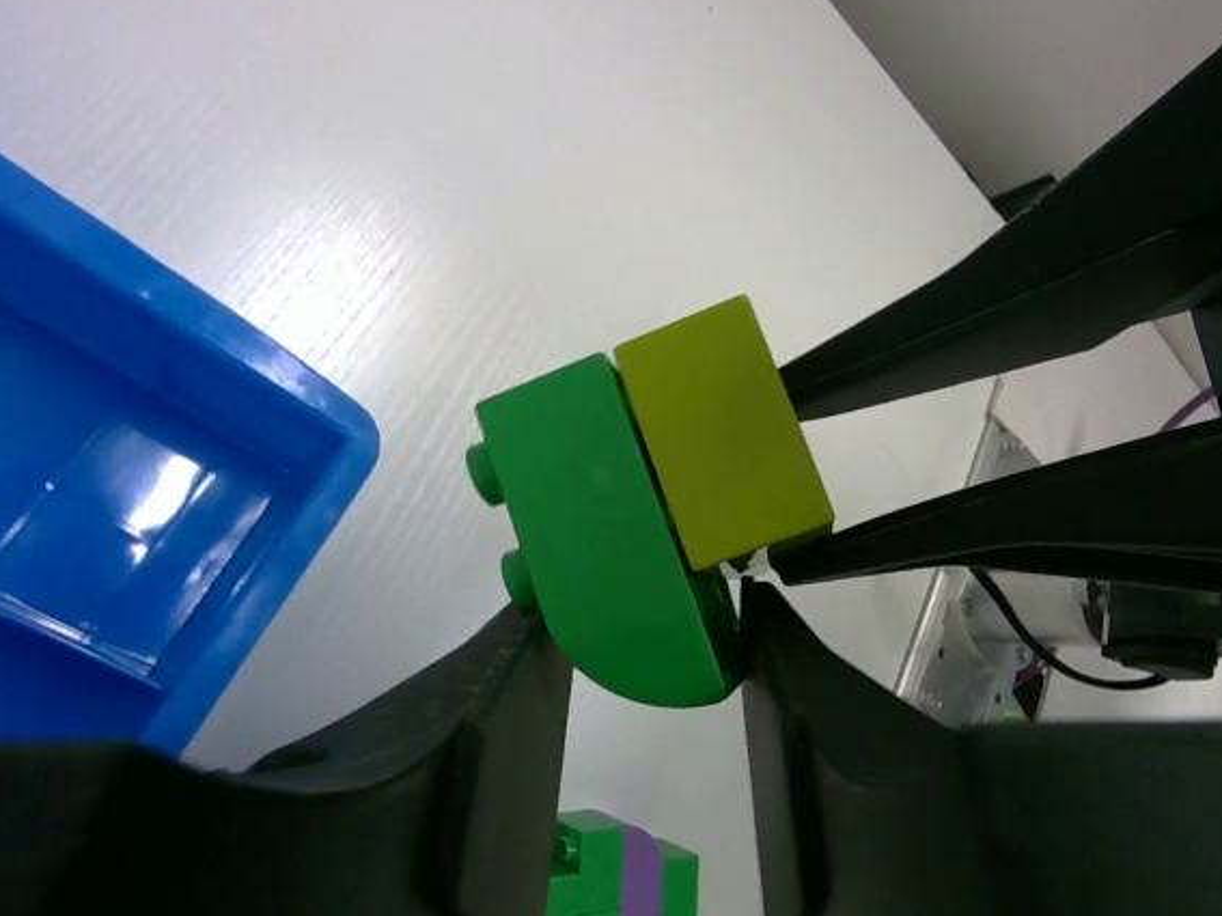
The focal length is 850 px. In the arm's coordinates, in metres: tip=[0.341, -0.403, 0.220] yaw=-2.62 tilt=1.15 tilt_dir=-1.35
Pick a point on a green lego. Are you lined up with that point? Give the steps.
Green lego: at (645, 623)
Spot straight below the gripper: (370, 625)
Gap right in the picture ≈ -0.023 m (as if seen from straight overhead; perspective puts the point's pixel right of the landing spot)
Gap up in the picture ≈ -0.006 m
Picture right, in the arm's axes = (cos(yaw), sin(yaw)) = (cos(-2.62), sin(-2.62)) = (-0.867, -0.498)
Picture up, in the arm's axes = (-sin(yaw), cos(yaw)) = (0.498, -0.867)
Move = gap right * picture right + gap up * picture up = -0.023 * (-0.867, -0.498) + (-0.006) * (0.498, -0.867) = (0.017, 0.017) m
Goal = tip + move = (0.341, -0.403) + (0.017, 0.017) = (0.358, -0.386) m
Length of the move = sqrt(0.017^2 + 0.017^2) = 0.024 m
Lined up (within 0.02 m)? 0.024 >= 0.02, so no
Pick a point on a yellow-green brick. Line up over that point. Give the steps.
Yellow-green brick: at (701, 380)
Spot straight below the gripper: (370, 625)
Gap right in the picture ≈ -0.019 m (as if seen from straight overhead; perspective puts the point's pixel right of the landing spot)
Gap up in the picture ≈ 0.025 m
Picture right, in the arm's axes = (cos(yaw), sin(yaw)) = (cos(-2.62), sin(-2.62)) = (-0.867, -0.498)
Picture up, in the arm's axes = (-sin(yaw), cos(yaw)) = (0.498, -0.867)
Move = gap right * picture right + gap up * picture up = -0.019 * (-0.867, -0.498) + 0.025 * (0.498, -0.867) = (0.029, -0.012) m
Goal = tip + move = (0.341, -0.403) + (0.029, -0.012) = (0.370, -0.415) m
Length of the move = sqrt(0.029^2 + (-0.012)^2) = 0.031 m
Lined up already (within 0.02 m)? 0.031 >= 0.02, so no
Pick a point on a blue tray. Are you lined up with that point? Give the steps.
Blue tray: at (179, 466)
Spot straight below the gripper: (370, 625)
Gap right in the picture ≈ -0.068 m
Gap up in the picture ≈ 0.052 m
Picture right, in the arm's axes = (cos(yaw), sin(yaw)) = (cos(-2.62), sin(-2.62)) = (-0.867, -0.498)
Picture up, in the arm's axes = (-sin(yaw), cos(yaw)) = (0.498, -0.867)
Move = gap right * picture right + gap up * picture up = -0.068 * (-0.867, -0.498) + 0.052 * (0.498, -0.867) = (0.085, -0.011) m
Goal = tip + move = (0.341, -0.403) + (0.085, -0.011) = (0.426, -0.414) m
Length of the move = sqrt(0.085^2 + (-0.011)^2) = 0.086 m
Lined up (within 0.02 m)? 0.086 >= 0.02, so no
